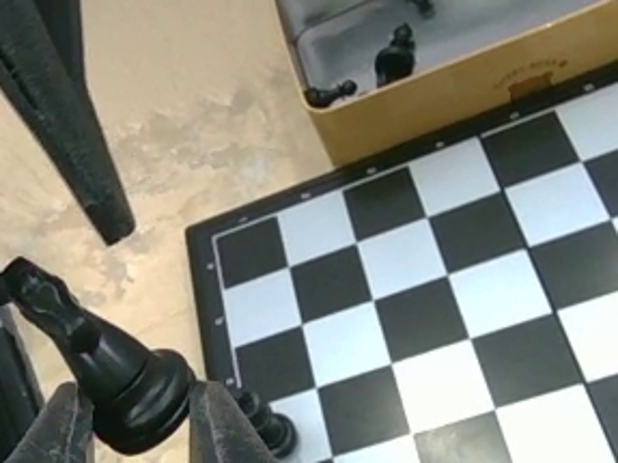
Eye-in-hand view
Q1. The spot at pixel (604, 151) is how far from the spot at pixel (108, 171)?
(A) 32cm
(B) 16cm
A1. A

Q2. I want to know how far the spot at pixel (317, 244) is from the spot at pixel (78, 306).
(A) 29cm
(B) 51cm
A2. A

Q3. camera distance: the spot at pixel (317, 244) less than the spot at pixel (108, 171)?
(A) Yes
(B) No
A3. B

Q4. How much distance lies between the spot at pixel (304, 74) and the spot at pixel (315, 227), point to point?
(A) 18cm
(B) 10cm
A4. B

